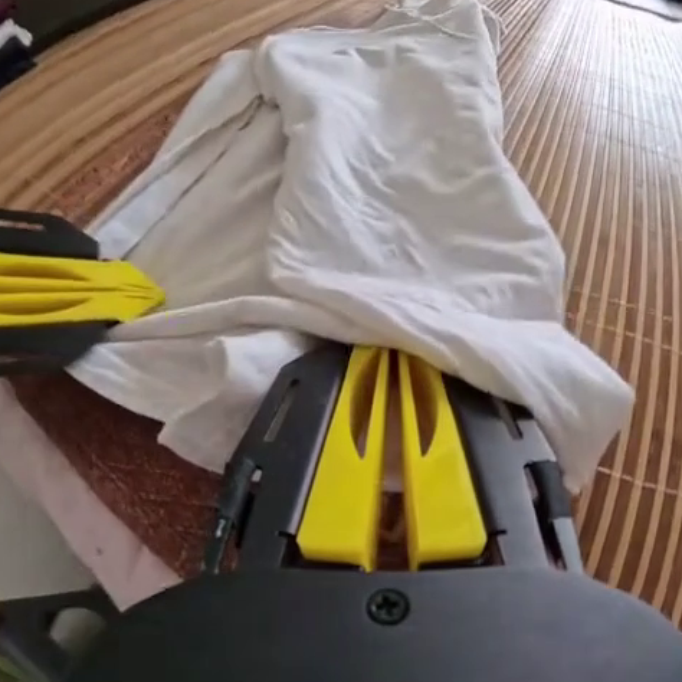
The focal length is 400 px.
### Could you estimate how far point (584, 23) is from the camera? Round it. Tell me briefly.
18 inches, roughly.

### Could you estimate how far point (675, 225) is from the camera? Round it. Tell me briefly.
9 inches, roughly.

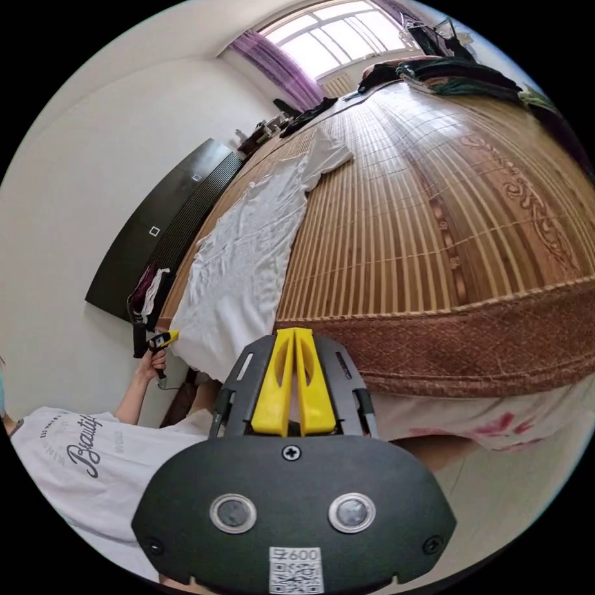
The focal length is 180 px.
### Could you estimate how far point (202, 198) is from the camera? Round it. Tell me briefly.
64 inches, roughly.

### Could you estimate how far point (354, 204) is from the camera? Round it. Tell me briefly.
10 inches, roughly.

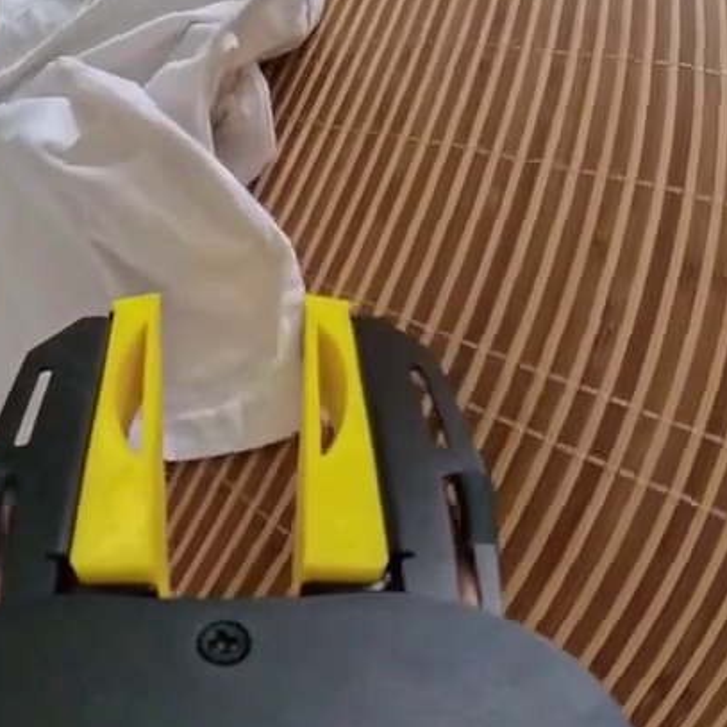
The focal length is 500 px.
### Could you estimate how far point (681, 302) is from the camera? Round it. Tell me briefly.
7 inches, roughly.

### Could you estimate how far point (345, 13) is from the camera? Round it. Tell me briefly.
10 inches, roughly.

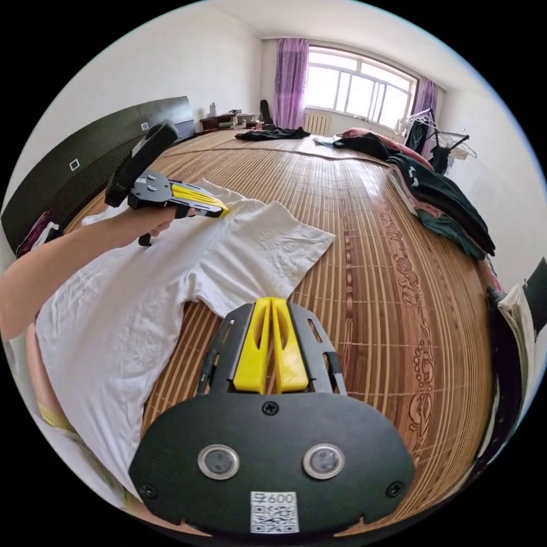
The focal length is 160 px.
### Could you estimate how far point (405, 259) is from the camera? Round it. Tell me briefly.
10 inches, roughly.

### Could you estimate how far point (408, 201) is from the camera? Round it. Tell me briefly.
14 inches, roughly.

